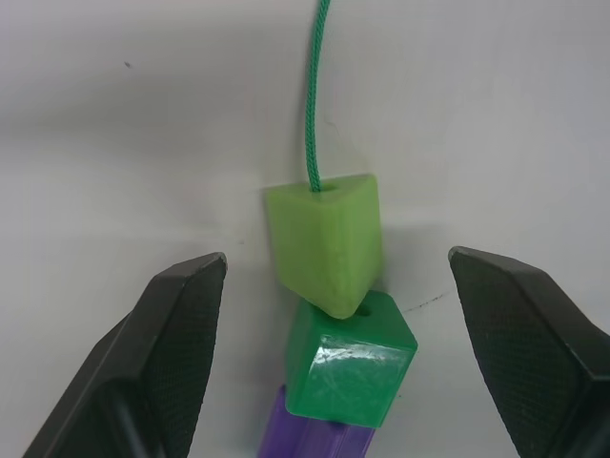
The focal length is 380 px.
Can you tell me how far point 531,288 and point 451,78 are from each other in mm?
65

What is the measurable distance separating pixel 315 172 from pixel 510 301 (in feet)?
0.194

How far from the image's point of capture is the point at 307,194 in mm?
99

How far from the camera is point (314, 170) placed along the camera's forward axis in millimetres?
107

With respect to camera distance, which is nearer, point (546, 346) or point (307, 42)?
point (546, 346)

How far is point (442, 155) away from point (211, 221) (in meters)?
0.074

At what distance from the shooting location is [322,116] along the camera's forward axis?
0.108 m

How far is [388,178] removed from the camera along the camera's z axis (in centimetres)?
11.5

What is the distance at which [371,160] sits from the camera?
0.372 ft

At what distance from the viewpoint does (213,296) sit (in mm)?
88

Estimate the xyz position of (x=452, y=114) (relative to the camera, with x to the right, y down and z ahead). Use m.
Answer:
(0.044, -0.034, 0.110)

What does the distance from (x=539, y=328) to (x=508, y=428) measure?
0.027m

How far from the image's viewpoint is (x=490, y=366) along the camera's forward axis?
80 millimetres

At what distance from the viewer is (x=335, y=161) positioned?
0.370 feet

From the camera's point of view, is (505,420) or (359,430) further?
(359,430)

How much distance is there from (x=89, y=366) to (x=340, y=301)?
5.8 cm

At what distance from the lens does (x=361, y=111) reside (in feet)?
0.356

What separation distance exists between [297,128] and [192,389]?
0.073m

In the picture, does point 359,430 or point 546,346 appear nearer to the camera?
point 546,346

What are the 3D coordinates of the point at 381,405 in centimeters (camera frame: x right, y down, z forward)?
(2.2, 5.0, 10.5)

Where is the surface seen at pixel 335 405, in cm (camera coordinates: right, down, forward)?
(0.8, 4.9, 10.4)
